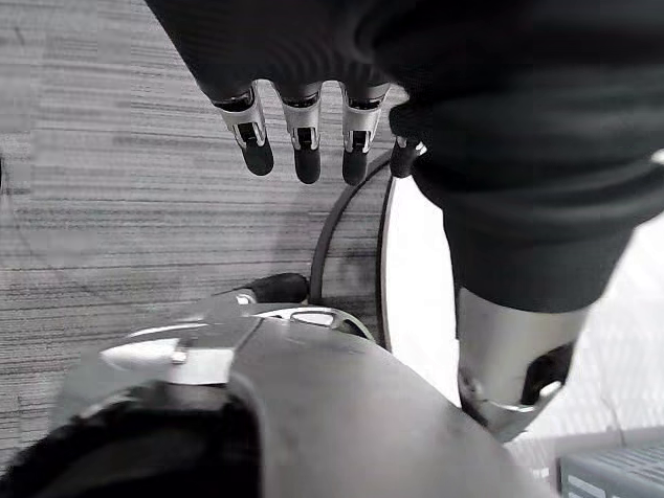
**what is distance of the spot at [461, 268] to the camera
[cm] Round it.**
I'd estimate 7 cm.

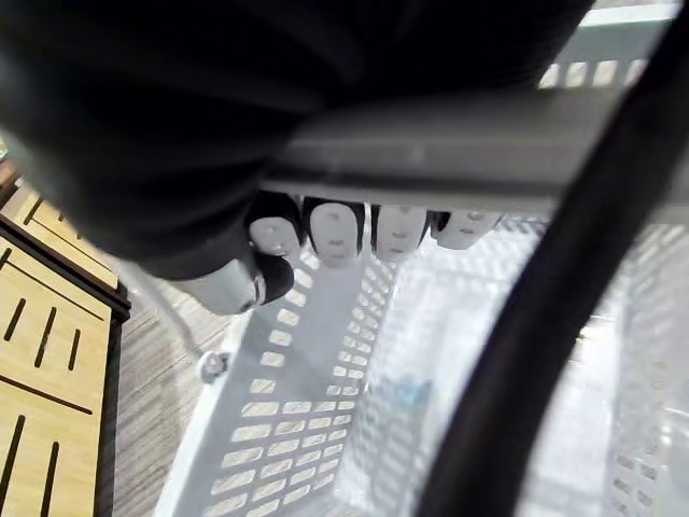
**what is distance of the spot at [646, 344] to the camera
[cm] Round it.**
I'd estimate 23 cm.

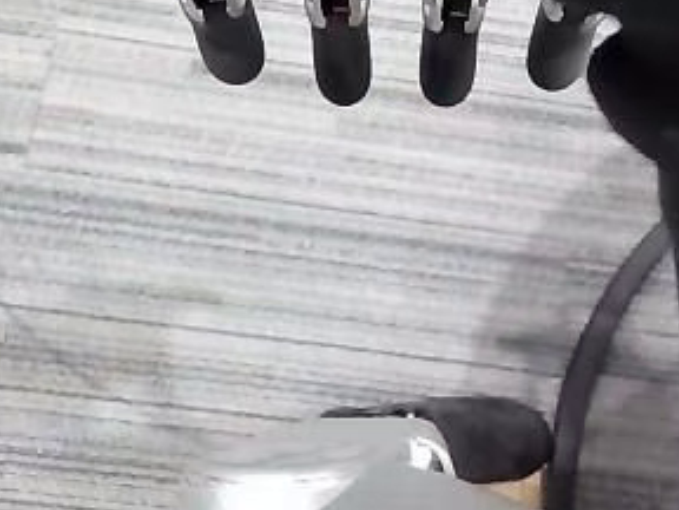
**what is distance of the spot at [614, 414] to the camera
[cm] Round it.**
I'd estimate 55 cm.

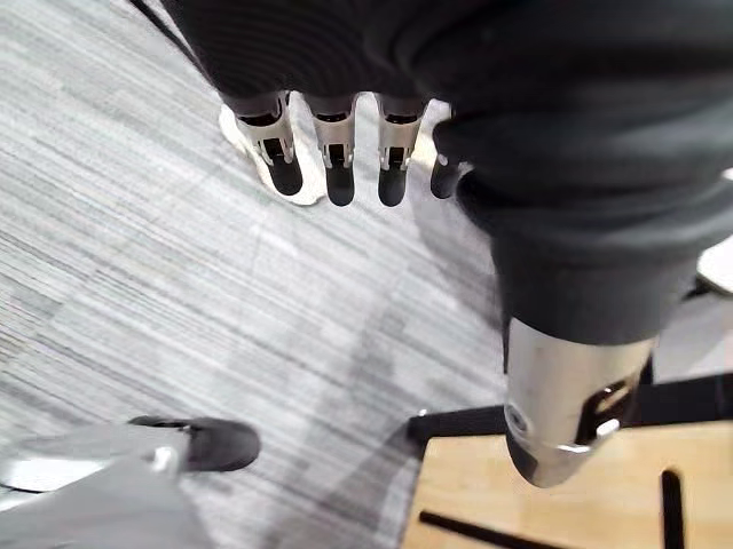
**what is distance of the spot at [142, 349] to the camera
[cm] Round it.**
I'd estimate 52 cm.

